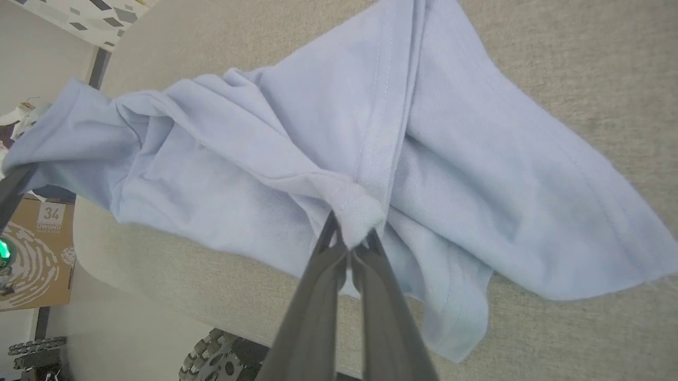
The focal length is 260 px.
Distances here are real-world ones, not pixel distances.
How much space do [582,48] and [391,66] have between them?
0.089m

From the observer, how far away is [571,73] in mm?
119

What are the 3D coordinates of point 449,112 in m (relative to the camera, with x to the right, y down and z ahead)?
(0.051, -0.035, 0.119)

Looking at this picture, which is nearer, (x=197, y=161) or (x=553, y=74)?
(x=553, y=74)

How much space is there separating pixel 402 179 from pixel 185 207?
180mm

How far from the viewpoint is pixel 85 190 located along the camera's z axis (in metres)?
0.269

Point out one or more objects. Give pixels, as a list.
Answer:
- cardboard box (37, 254)

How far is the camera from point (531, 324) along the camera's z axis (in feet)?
0.383

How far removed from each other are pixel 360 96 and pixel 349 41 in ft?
0.125

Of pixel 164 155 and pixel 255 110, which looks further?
pixel 164 155

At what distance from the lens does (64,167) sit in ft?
0.853

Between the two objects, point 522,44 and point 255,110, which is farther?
point 255,110

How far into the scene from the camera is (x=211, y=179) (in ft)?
0.672

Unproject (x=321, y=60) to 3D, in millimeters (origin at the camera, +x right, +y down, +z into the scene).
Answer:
(-11, -79, 159)

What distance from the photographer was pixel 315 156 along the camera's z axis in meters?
0.149

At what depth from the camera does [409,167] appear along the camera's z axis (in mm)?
127

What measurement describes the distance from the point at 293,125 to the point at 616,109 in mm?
159

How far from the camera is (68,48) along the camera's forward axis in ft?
4.980
